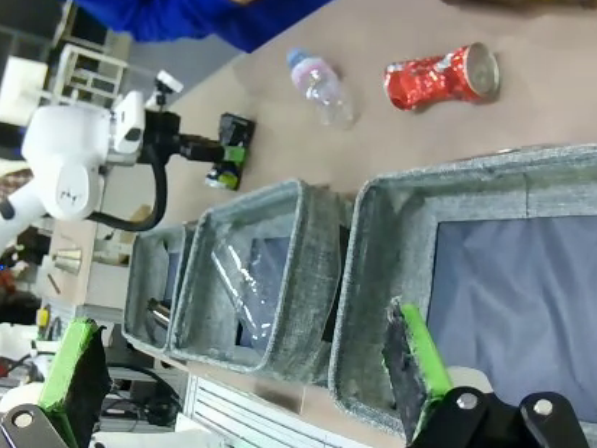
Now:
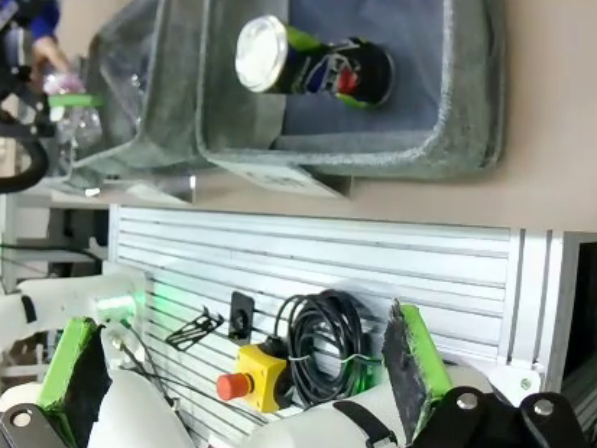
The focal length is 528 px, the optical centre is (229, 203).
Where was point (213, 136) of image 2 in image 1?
[344, 382]
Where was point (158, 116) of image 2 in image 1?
[284, 346]
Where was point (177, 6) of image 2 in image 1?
[311, 224]
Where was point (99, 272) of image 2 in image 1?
[159, 393]
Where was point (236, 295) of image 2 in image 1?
out of view
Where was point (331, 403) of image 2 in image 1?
out of view
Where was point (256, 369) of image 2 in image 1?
out of view
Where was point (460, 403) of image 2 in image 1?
on the gripper
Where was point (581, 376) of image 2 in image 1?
out of view
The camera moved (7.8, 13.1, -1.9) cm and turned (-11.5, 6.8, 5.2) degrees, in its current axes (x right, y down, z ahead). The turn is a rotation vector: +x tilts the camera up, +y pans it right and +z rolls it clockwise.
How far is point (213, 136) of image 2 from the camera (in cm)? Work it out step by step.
In image 1: (344, 382)
Lens distortion: too large to triangulate
Depth ~ 52.6 cm
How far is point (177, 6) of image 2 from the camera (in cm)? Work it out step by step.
In image 1: (311, 224)
Lens distortion: too large to triangulate
Depth ~ 57.5 cm
